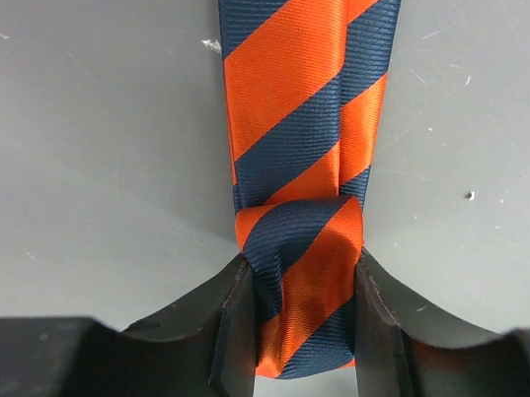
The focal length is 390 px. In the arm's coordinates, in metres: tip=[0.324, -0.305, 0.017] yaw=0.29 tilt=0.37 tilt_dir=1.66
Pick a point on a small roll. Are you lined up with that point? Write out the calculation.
Small roll: pixel (303, 265)
Going straight down, the gripper lands at: (305, 251)
Error right in the image ≈ -0.002 m
Error up in the image ≈ 0.013 m (measured in the arm's xy plane; from this camera angle, the point appears below the landing spot)
Image right, in the arm's axes = (cos(yaw), sin(yaw)) = (cos(0.29), sin(0.29)) = (0.958, 0.286)
Image up, in the arm's axes = (-sin(yaw), cos(yaw)) = (-0.286, 0.958)
Move = error right × image right + error up × image up = -0.002 × (0.958, 0.286) + 0.013 × (-0.286, 0.958) = (-0.006, 0.012) m
Target = tip + move = (0.324, -0.305) + (-0.006, 0.012) = (0.318, -0.293) m
Length of the move = √((-0.006)² + 0.012²) = 0.013 m
Lined up (within 0.02 m)? 0.013 < 0.02, so yes
